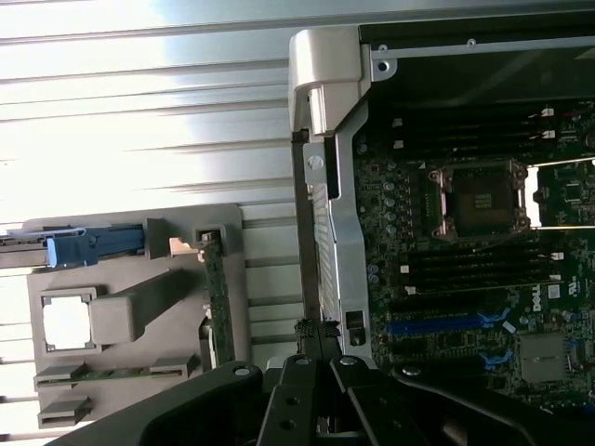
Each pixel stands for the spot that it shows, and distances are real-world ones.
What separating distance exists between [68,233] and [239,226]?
16.2 centimetres

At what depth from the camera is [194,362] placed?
0.368 m

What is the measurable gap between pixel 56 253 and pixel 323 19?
0.317 metres

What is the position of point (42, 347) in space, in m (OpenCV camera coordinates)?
(-0.254, 0.120, 0.361)

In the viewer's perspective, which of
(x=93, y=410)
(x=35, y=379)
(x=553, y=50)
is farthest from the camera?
(x=93, y=410)

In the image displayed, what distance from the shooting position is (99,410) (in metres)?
0.366

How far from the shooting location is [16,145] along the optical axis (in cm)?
36.8

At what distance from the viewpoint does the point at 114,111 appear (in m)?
0.367

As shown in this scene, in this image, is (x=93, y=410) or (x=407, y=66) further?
(x=93, y=410)

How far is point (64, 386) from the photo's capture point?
13.48 inches

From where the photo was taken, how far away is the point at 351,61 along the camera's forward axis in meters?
0.200

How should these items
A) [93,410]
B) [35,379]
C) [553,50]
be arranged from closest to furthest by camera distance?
[553,50] → [35,379] → [93,410]

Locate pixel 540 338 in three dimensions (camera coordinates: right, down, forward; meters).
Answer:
(0.241, 0.110, 0.357)

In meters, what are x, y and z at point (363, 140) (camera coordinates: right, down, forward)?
(0.064, -0.082, 0.346)

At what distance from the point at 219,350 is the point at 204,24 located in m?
0.312

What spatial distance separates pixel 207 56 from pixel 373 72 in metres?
0.225

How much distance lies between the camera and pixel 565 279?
359 mm

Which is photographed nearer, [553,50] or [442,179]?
[553,50]

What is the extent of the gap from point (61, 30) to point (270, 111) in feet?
0.738

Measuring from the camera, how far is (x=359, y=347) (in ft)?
0.674

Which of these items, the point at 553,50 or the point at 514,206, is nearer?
the point at 553,50

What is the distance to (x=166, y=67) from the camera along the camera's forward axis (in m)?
0.365

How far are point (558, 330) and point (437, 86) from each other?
0.890 ft
